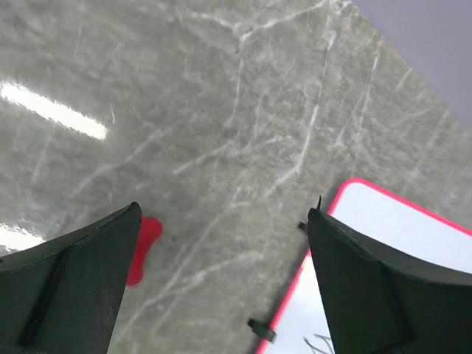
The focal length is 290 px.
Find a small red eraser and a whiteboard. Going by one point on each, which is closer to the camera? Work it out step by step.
Small red eraser: at (151, 226), depth: about 29.5 cm
Whiteboard: at (379, 214), depth: about 40.1 cm
Depths: 29.5 < 40.1
Answer: small red eraser
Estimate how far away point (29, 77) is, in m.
0.252
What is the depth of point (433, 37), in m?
0.436
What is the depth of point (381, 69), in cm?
46.8
